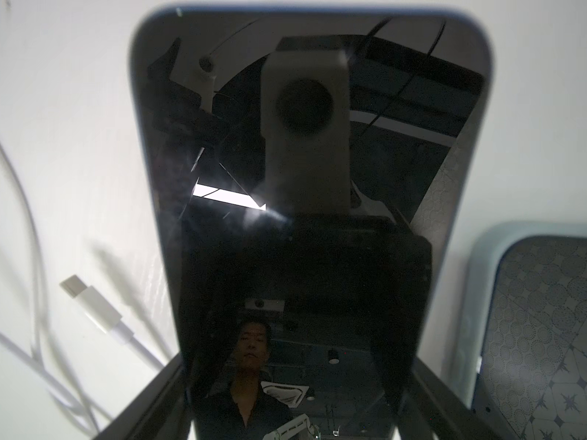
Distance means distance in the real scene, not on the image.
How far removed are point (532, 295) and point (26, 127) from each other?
0.195 metres

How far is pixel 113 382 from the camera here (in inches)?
4.54

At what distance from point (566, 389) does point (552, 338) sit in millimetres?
18

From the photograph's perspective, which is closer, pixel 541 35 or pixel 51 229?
pixel 541 35

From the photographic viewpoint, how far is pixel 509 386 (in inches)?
3.34

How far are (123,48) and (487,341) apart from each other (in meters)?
0.161

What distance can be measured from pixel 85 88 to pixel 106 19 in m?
0.025

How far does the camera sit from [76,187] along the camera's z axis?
0.331 ft

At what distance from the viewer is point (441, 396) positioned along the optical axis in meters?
0.063

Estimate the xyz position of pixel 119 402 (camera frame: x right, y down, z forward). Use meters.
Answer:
(-0.082, 0.080, 0.117)

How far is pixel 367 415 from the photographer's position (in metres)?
0.092

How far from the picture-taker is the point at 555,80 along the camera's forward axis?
77mm

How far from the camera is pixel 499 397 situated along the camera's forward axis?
0.086 metres

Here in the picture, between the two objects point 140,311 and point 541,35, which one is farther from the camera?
point 140,311

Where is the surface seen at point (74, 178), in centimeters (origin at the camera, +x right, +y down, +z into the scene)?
(-9.0, -1.6, 10.0)

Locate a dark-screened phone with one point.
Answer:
[307, 160]

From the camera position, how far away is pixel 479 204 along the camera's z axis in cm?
8.6

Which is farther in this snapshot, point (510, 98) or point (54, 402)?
point (54, 402)
